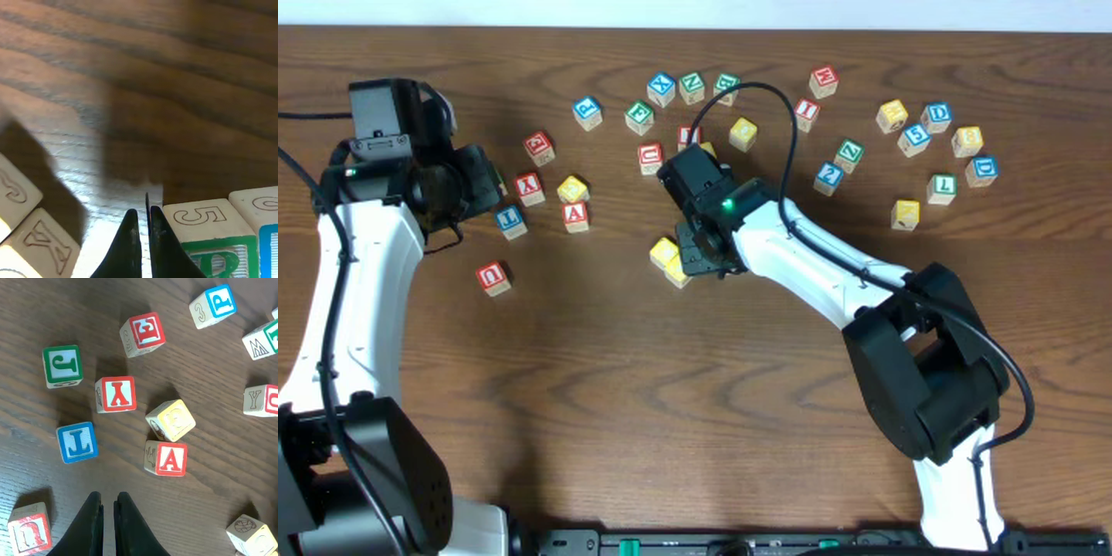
depth order pixel (x=242, y=290) vs the blue-lettered wooden cube at (x=77, y=443) - farther: pixel (x=242, y=290)
pixel (x=52, y=470) z-depth: 8.9 inches
pixel (x=166, y=466) depth: 9.2 inches
camera distance difference pixel (x=242, y=383) vs pixel (x=10, y=292): 3.5 inches
pixel (x=85, y=320) or pixel (x=259, y=397) in front: pixel (x=85, y=320)
